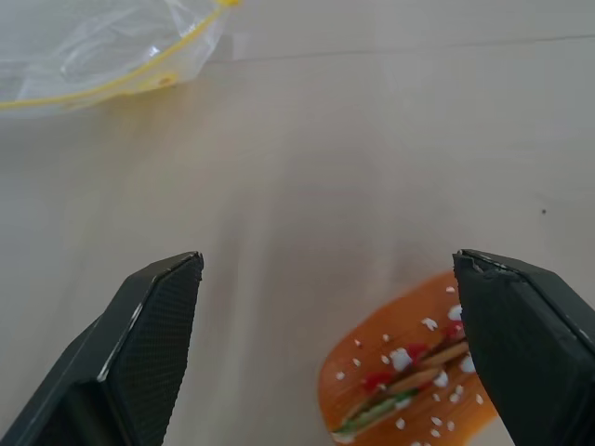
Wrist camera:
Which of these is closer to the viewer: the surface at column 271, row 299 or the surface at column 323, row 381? The surface at column 323, row 381.
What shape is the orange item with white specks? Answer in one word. Oval
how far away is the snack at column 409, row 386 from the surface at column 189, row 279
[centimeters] Approximately 8.4 centimeters.
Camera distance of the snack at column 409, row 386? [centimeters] Approximately 12.4 centimeters.
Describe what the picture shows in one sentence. Two dark gripper fingers reach over a pale surface with an orange, sandwich-like item near the right finger and a clear plastic bag with a yellow edge at the top left.
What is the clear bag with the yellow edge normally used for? Holding or storing things
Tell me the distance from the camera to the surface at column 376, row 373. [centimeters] Approximately 12.8 centimeters.
